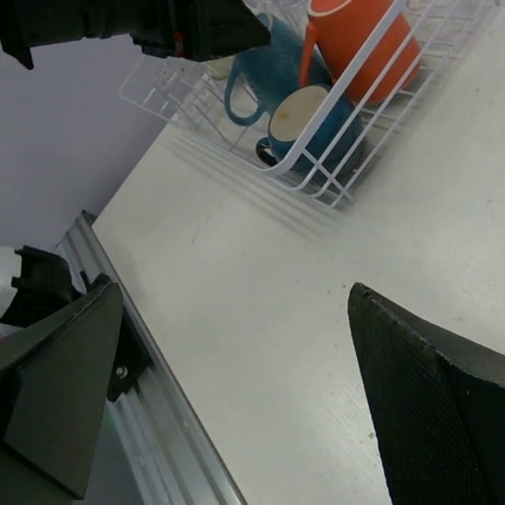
(1) Which direction would be a mistaken instruction for sliding from the metal rail located at 143,409 over to the orange mug located at 360,20 in this image, right or left?
Solution: Left
(2) Sweeping your eyes across this photo in one direction, from which side, right or left, should you start so that the metal rail located at 143,409 is seen before the orange mug located at 360,20?
Solution: Left
